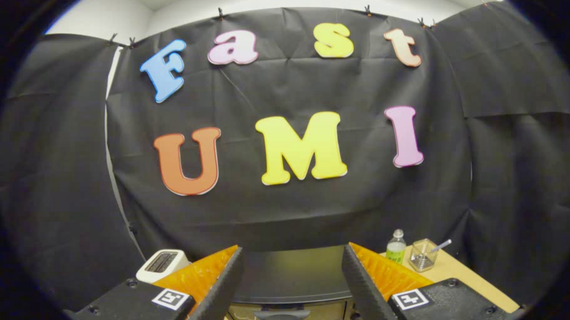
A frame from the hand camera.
farther target (the black cloth wall at 290,204, the small white scale at 162,264)	black cloth wall
point 239,124 distance to camera (cm)	78
point 155,175 distance to camera (cm)	74
point 389,36 z distance from camera (cm)	77
point 241,119 camera distance (cm)	78
point 459,181 depth (cm)	74
point 283,230 depth estimate (cm)	76
point 216,106 z-depth (cm)	77
